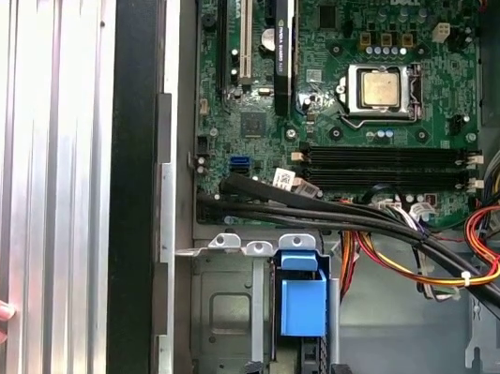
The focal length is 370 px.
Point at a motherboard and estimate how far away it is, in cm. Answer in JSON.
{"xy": [346, 97], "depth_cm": 31.9}
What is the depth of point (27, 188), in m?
0.330
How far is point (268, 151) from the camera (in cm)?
31.8
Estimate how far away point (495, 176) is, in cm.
31.2
